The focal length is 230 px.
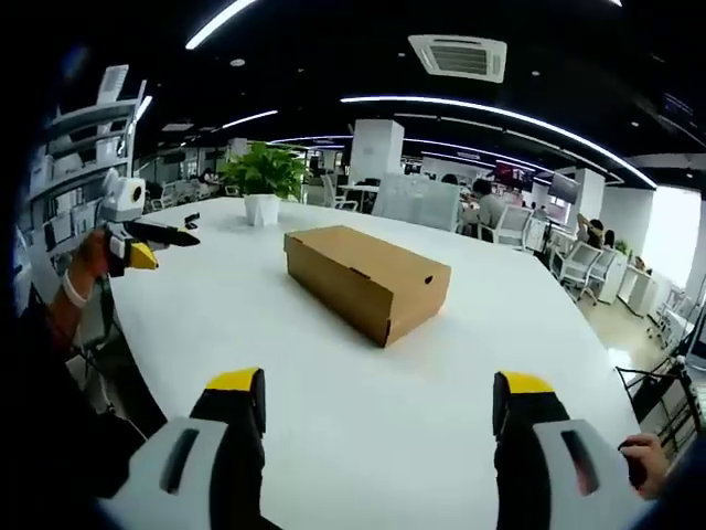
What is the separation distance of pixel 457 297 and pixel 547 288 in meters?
0.394

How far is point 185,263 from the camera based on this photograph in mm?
467

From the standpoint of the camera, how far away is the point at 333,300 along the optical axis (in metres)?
0.376

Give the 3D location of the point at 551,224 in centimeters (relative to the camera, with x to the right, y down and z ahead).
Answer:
(272.2, -68.2, 268.3)

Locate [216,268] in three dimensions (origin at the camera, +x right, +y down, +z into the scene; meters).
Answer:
(-0.372, -0.002, 0.469)

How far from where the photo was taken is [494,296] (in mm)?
501

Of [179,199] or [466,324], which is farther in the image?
[179,199]

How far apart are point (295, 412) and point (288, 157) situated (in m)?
0.851

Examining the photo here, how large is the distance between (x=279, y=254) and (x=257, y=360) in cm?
38.1

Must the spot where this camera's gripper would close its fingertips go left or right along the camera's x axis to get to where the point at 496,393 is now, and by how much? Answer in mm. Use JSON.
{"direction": "right", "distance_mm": 47}

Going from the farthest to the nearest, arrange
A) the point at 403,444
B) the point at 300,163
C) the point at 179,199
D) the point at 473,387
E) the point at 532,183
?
the point at 179,199 > the point at 532,183 > the point at 300,163 > the point at 473,387 > the point at 403,444

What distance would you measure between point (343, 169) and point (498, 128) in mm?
3799

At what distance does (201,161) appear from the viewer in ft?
13.967

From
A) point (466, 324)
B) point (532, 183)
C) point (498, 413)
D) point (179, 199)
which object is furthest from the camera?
point (179, 199)

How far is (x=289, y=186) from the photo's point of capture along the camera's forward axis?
812mm

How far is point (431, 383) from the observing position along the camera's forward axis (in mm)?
262

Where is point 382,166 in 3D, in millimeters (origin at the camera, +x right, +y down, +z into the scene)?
(256, -2381, 4957)

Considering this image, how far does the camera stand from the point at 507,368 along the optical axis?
28.6 centimetres

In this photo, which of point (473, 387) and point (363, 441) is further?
point (473, 387)

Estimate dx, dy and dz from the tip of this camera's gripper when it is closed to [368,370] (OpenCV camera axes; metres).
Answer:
(-0.014, 0.073, 0.148)

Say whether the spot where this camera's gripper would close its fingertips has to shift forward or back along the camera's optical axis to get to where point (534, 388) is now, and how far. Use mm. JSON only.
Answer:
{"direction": "back", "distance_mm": 53}

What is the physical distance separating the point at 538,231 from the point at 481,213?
1.683 m

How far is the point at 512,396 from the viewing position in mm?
73

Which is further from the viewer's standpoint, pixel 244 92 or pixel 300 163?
pixel 244 92

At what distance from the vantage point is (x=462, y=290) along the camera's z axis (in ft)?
1.685

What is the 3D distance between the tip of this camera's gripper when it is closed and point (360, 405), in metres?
0.137

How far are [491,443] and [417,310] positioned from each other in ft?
0.719
